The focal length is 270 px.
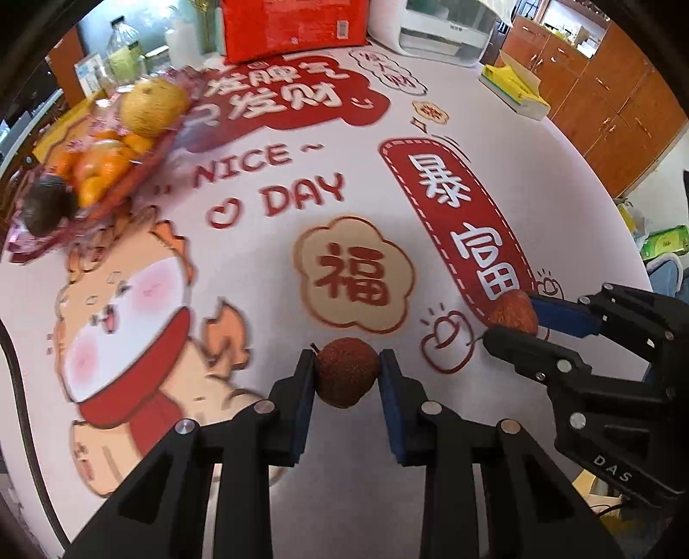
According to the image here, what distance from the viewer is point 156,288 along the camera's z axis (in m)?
0.162

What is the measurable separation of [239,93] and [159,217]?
0.718ft

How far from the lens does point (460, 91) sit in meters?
0.330

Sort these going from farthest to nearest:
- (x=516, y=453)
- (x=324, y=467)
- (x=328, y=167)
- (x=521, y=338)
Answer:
(x=328, y=167) → (x=324, y=467) → (x=521, y=338) → (x=516, y=453)

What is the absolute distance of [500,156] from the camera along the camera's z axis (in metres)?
0.264

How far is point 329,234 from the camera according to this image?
19.1 cm

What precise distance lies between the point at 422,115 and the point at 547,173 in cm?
20.7

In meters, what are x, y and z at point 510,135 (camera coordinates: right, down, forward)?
(0.257, -0.240, 0.295)

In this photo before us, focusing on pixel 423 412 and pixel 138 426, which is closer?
pixel 423 412

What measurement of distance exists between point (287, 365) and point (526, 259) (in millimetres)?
227

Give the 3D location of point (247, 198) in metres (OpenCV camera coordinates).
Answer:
(-0.077, -0.076, 0.197)

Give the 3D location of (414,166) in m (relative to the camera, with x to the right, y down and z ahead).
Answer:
(0.068, -0.121, 0.229)

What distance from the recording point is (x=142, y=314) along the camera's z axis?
0.154m

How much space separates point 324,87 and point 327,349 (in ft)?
1.128

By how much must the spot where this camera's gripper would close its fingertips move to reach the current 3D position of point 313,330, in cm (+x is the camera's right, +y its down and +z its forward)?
(-1.8, -1.0, 3.5)

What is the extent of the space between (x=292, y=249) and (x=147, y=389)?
146 millimetres

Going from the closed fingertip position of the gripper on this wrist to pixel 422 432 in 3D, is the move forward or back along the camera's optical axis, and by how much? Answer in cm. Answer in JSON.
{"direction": "back", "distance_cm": 5.9}

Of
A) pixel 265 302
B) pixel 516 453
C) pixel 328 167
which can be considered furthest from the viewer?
pixel 328 167

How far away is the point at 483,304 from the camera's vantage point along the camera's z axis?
0.605 feet

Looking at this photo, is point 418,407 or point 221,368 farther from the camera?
point 221,368

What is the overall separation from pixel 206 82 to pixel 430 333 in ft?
1.528

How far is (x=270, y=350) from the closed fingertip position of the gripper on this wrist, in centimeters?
5.2

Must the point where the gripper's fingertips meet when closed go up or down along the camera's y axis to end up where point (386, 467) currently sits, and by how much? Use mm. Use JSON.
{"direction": "down", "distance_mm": 75}

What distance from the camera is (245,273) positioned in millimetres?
174

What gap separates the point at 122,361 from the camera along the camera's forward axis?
0.457ft

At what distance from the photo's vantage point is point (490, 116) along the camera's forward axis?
0.309 meters

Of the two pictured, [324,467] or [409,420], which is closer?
[409,420]
